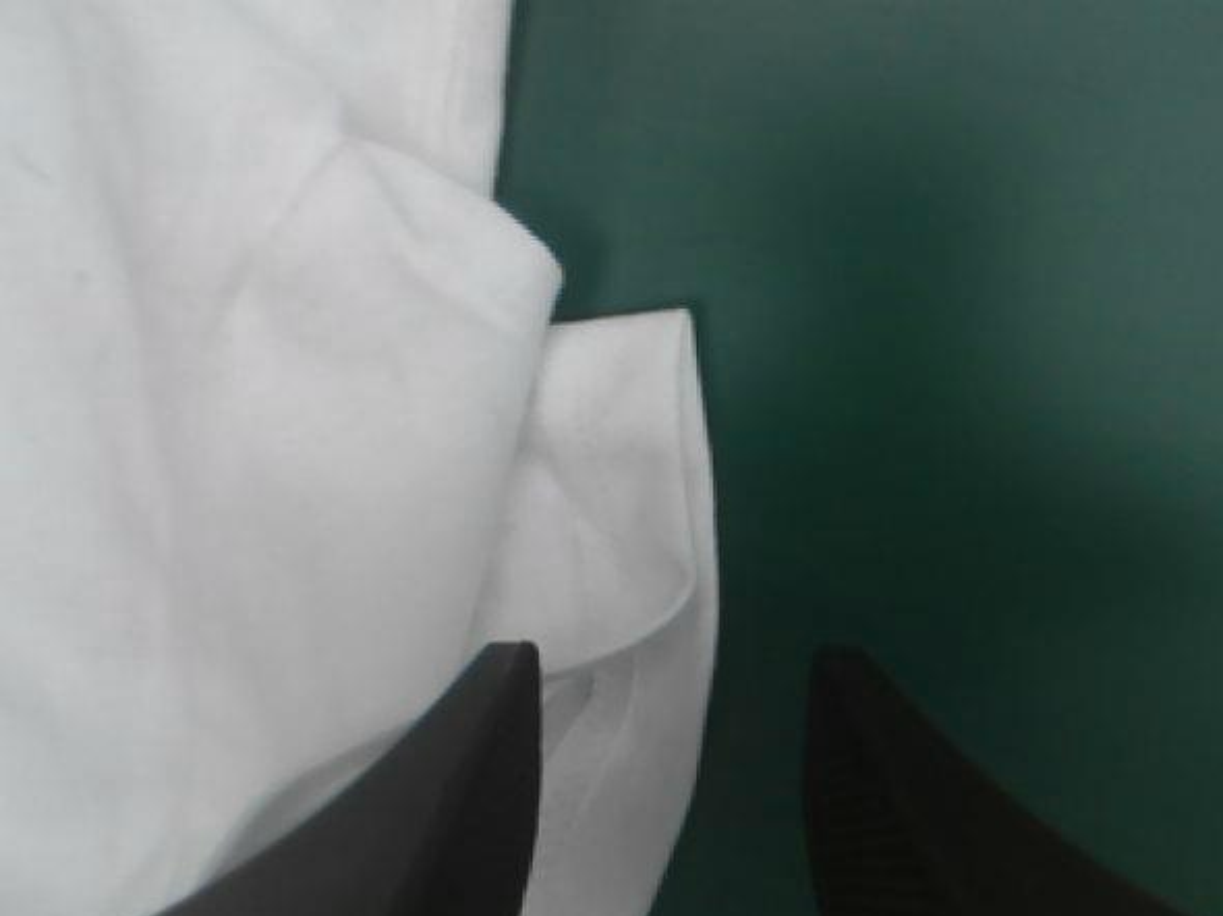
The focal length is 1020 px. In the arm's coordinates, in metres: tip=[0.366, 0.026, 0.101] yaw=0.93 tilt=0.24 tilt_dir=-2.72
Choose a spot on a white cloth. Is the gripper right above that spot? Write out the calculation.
White cloth: pixel (287, 154)
Going straight down, the gripper lands at: (711, 624)
Offset right in the picture ≈ -0.061 m
Offset up in the picture ≈ 0.065 m
Picture right, in the arm's axes = (cos(yaw), sin(yaw)) = (cos(0.93), sin(0.93)) = (0.598, 0.802)
Picture up, in the arm's axes = (-sin(yaw), cos(yaw)) = (-0.802, 0.598)
Move = offset right × picture right + offset up × picture up = -0.061 × (0.598, 0.802) + 0.065 × (-0.802, 0.598) = (-0.089, -0.010) m
New position = tip + move = (0.366, 0.026) + (-0.089, -0.010) = (0.277, 0.016) m
Distance to move = √((-0.089)² + (-0.010)²) = 0.090 m
Lined up (within 0.02 m)? 0.090 ≥ 0.02, so no
